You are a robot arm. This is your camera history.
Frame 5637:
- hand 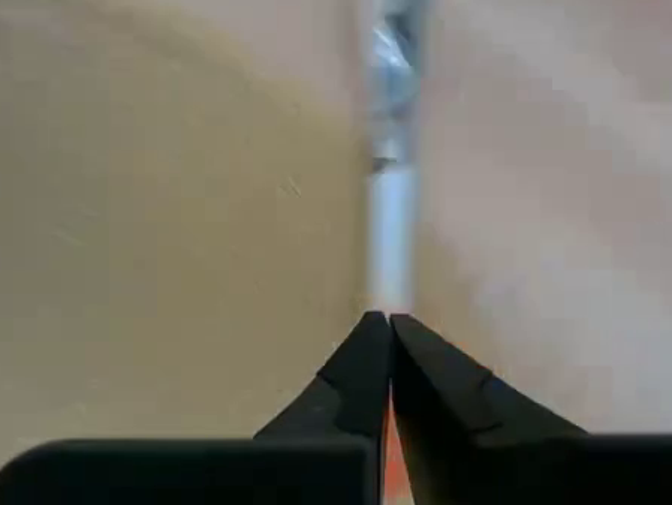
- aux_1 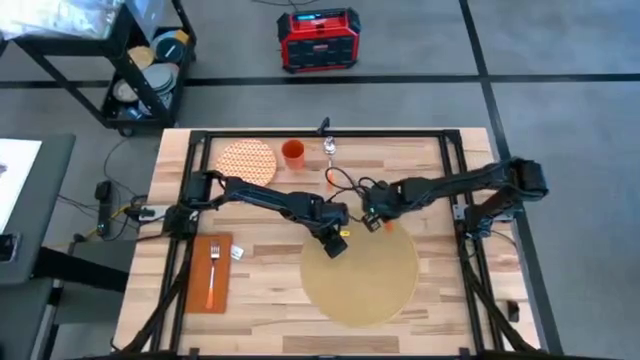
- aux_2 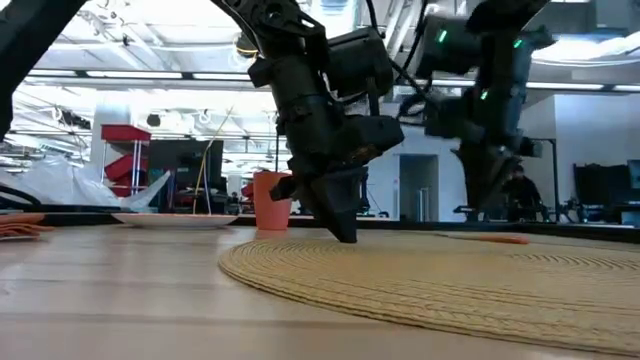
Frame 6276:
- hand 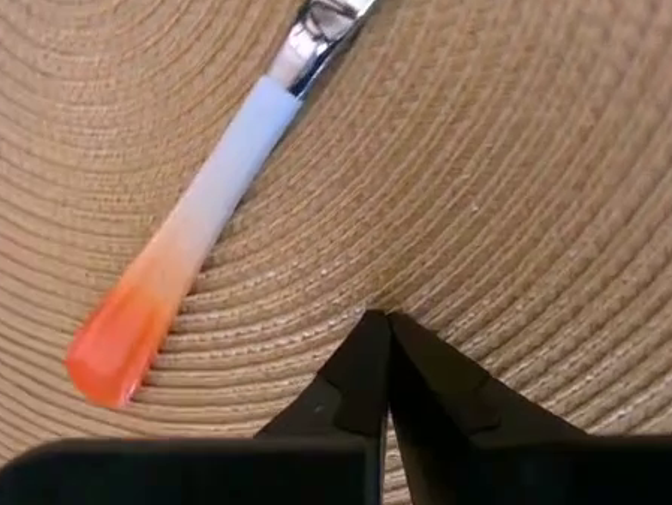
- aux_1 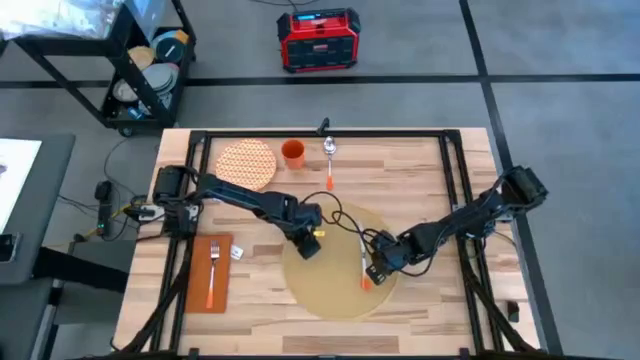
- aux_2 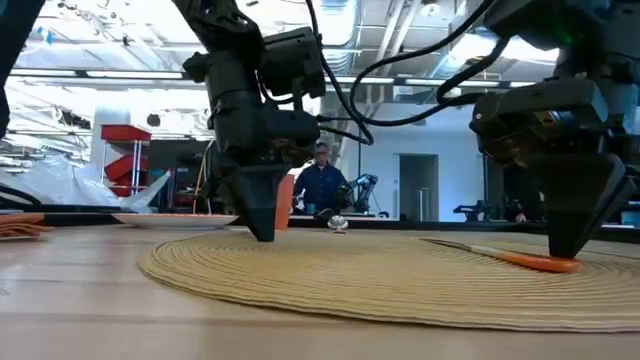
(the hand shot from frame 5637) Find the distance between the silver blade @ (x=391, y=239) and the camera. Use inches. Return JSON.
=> {"estimate_in": 6}
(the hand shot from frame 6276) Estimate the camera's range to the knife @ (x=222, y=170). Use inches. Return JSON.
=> {"estimate_in": 4}
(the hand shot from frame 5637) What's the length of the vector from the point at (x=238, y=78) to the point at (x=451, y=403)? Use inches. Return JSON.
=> {"estimate_in": 4}
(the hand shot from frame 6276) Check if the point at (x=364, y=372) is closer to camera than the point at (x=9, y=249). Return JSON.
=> {"estimate": true}
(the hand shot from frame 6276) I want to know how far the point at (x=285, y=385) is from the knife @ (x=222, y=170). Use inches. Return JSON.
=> {"estimate_in": 2}
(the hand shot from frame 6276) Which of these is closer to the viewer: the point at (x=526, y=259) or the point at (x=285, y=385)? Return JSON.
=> {"estimate": "point at (x=526, y=259)"}
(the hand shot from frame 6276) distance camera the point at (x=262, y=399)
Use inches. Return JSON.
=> {"estimate_in": 5}
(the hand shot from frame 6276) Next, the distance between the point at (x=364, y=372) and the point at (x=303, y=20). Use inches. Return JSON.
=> {"estimate_in": 3}
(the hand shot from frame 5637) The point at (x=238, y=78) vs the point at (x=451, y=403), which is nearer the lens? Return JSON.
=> {"estimate": "point at (x=451, y=403)"}
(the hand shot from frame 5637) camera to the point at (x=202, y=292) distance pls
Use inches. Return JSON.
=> {"estimate_in": 6}
